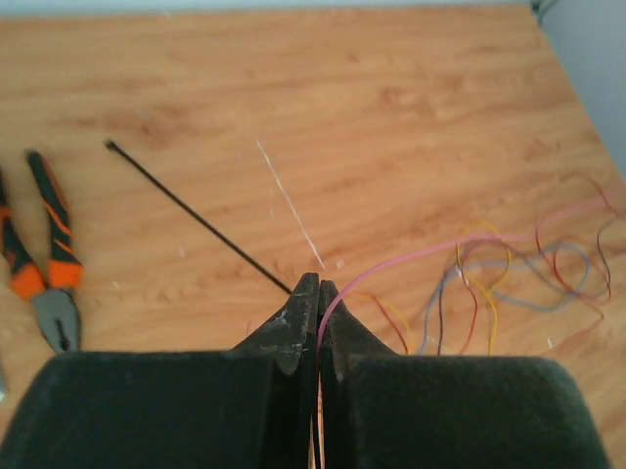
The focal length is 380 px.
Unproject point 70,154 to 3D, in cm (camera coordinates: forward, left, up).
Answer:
(37.2, 24.4, 8.2)

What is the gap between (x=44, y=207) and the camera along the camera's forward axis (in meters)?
0.35

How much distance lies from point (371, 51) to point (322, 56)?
0.08 meters

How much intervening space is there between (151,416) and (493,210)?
21.33 inches

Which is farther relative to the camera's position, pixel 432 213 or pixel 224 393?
pixel 432 213

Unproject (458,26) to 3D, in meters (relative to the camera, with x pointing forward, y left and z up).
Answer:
(0.606, -0.223, 0.339)

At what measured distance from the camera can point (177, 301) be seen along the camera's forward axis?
360mm

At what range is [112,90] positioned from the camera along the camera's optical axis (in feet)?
1.33

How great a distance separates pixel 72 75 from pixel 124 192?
14.3 cm

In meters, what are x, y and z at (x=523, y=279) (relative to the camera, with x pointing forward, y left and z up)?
(0.489, -0.264, -0.054)

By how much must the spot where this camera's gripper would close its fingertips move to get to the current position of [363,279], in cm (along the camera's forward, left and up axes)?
(27.4, -5.0, -2.8)

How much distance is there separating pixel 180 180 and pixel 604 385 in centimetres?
56.8

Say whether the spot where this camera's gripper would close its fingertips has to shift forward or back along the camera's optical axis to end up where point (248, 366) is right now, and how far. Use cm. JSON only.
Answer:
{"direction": "back", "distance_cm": 11.6}

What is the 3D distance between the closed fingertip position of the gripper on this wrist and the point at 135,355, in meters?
0.12

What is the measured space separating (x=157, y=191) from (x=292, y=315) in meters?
0.33

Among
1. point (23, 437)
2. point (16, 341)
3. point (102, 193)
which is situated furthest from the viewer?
point (102, 193)

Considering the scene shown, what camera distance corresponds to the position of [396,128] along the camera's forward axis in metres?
0.50

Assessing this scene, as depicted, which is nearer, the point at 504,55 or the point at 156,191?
the point at 156,191

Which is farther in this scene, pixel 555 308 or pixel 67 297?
pixel 555 308

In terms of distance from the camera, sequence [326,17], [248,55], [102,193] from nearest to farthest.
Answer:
1. [102,193]
2. [248,55]
3. [326,17]

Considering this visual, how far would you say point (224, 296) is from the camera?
0.38 metres

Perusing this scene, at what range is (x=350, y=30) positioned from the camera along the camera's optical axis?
0.53 metres

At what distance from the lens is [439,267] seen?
1.501 ft

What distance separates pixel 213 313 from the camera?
0.37 metres

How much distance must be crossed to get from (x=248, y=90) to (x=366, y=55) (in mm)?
184

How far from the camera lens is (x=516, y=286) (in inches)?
19.00

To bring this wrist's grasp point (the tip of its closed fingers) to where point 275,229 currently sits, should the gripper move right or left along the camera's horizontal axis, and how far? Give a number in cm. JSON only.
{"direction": "left", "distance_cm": 4.6}
